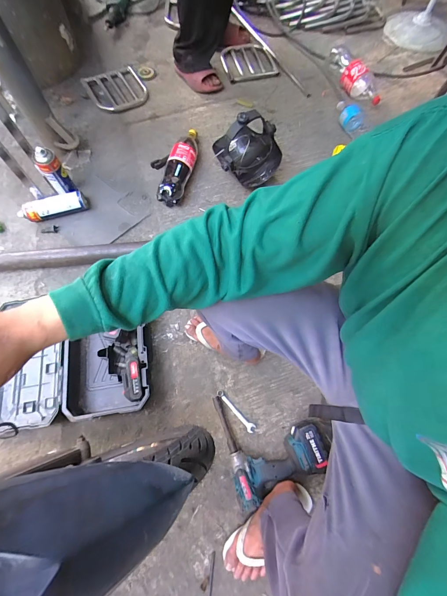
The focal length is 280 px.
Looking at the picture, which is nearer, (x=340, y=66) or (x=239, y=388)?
(x=239, y=388)

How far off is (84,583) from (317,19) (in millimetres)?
2072

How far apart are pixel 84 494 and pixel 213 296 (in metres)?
0.263

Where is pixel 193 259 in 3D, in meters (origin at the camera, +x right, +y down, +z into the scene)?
(-0.036, -0.046, 0.333)

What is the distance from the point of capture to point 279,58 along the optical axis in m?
1.355

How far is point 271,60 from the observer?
1.356 metres

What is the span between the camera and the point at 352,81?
1215 millimetres

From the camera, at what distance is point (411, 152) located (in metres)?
0.207

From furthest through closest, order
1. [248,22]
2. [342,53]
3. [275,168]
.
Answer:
[248,22] → [342,53] → [275,168]

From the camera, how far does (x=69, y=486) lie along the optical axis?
0.309 meters

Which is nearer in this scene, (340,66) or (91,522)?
(91,522)

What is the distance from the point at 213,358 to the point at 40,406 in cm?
49.5

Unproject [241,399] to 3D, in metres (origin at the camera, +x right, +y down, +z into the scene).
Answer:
(0.054, 0.299, 0.833)

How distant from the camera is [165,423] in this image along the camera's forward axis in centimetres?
81.5

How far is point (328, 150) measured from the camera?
1.164 meters

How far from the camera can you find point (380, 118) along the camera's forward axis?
1211 mm

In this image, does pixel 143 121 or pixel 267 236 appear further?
pixel 143 121

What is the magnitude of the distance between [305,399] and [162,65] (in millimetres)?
1581

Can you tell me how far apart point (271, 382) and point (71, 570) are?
25.69 inches

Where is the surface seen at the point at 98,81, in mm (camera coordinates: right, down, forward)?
(-562, -973, 1262)

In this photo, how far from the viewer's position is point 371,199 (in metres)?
0.233

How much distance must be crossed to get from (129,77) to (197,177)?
67.0cm

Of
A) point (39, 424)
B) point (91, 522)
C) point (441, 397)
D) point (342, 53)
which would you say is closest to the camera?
point (441, 397)
